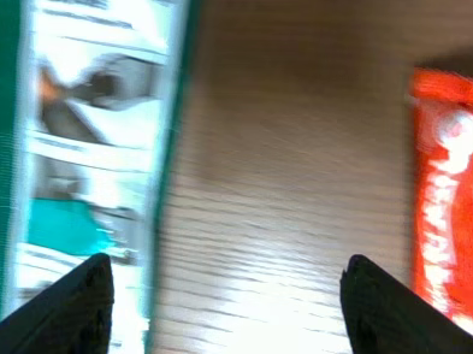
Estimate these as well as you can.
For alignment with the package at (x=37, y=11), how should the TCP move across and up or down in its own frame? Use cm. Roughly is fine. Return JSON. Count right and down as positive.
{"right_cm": -8, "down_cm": -5}
